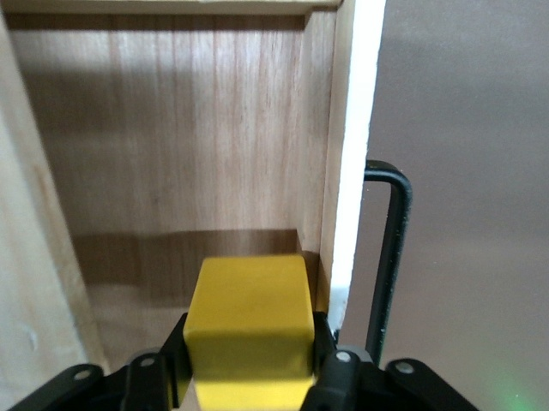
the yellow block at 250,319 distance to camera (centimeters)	13.8
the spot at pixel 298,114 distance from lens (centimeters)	18.2
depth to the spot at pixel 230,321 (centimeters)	13.8
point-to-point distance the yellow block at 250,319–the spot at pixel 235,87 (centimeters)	11.8
